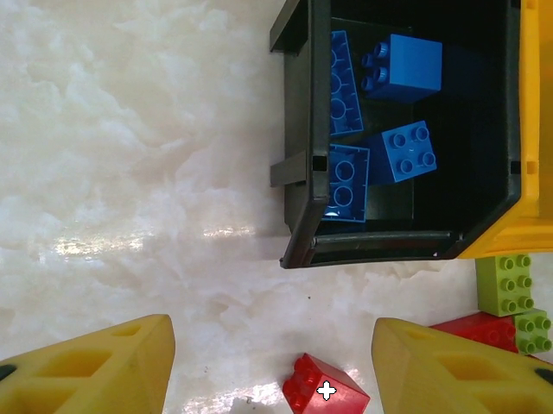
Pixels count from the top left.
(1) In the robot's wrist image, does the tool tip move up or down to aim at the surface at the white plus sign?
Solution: Down
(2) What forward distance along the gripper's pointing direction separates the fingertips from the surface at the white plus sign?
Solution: 67 mm
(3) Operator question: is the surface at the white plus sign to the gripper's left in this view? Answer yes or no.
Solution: No
